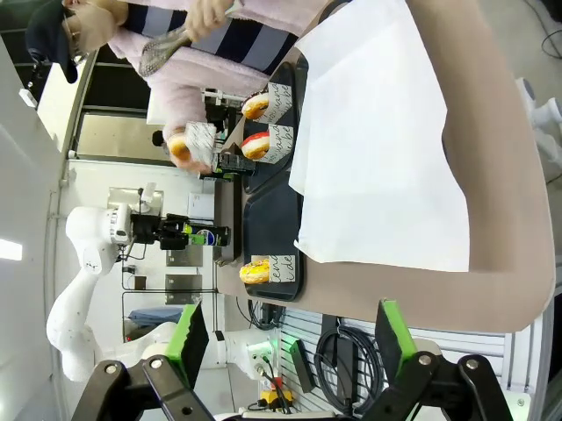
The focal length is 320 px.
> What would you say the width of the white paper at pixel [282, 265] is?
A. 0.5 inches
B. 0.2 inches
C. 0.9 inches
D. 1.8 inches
D
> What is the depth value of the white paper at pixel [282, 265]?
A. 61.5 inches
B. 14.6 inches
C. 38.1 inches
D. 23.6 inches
D
